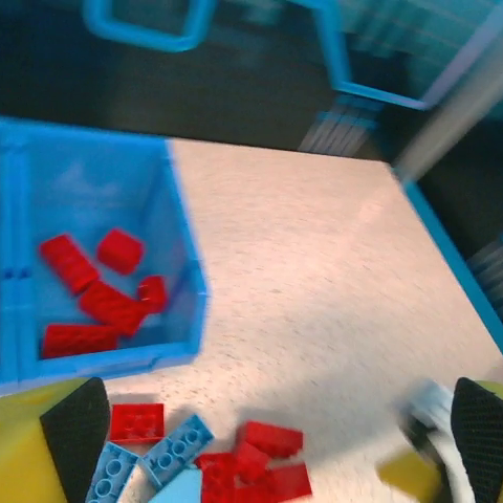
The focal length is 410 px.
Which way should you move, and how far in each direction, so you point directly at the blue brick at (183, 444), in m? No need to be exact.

left: 0.09; down: 0.26

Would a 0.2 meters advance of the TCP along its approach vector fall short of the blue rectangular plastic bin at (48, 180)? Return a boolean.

true

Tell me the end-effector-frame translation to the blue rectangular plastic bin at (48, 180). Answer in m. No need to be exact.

left: 0.25; down: 0.06; forward: 0.35

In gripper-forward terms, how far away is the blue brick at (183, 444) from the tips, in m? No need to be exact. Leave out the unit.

0.18

